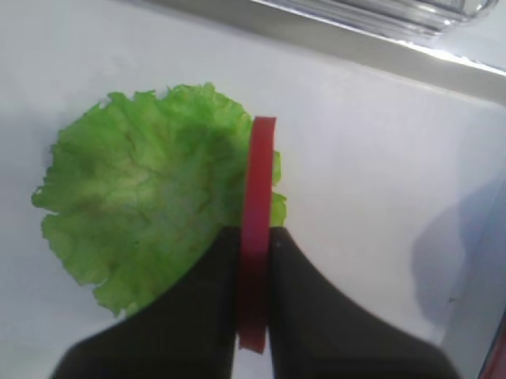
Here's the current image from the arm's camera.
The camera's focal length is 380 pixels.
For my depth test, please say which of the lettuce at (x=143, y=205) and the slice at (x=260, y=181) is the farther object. The lettuce.
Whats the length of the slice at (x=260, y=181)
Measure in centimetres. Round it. 7 cm.
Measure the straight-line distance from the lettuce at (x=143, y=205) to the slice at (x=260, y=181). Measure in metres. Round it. 0.11 m.
